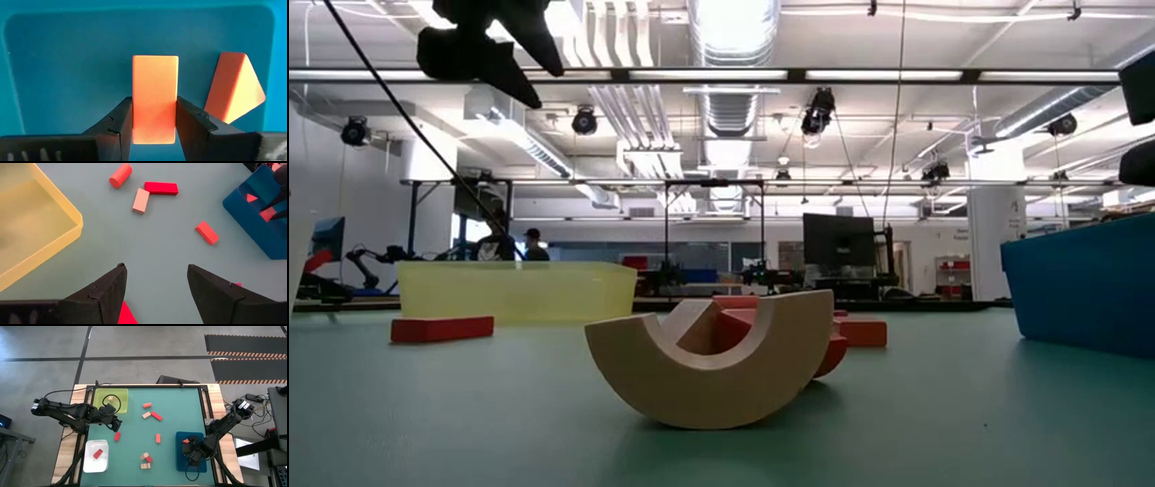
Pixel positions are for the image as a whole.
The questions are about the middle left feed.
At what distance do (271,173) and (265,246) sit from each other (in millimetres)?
231

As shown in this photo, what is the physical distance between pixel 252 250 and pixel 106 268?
41.2cm

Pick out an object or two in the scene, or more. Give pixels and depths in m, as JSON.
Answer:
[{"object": "orange bar", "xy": [206, 232], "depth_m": 0.374}, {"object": "red bar", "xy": [161, 188], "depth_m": 0.374}, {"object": "salmon bar", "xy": [141, 200], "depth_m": 0.349}, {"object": "orange cylinder", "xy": [120, 175], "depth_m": 0.340}]

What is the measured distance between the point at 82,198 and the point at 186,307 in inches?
13.36

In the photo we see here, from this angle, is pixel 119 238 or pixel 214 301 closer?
pixel 214 301

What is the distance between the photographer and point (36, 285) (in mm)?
260

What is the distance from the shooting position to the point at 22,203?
0.954 feet

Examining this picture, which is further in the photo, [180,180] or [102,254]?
[180,180]

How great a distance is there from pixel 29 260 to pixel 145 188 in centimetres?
28.8

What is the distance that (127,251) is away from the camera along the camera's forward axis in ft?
1.055

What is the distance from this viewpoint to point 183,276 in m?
0.338

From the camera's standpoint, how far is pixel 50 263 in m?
0.276

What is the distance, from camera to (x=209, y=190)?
0.439m

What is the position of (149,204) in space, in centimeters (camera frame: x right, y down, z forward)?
(1.1, -10.2, 36.8)

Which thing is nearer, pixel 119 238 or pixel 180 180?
pixel 119 238

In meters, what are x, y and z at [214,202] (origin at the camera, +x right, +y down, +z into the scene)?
(0.208, -0.127, 0.430)

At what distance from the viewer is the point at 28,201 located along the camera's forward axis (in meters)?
0.295

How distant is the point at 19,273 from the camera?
0.236m
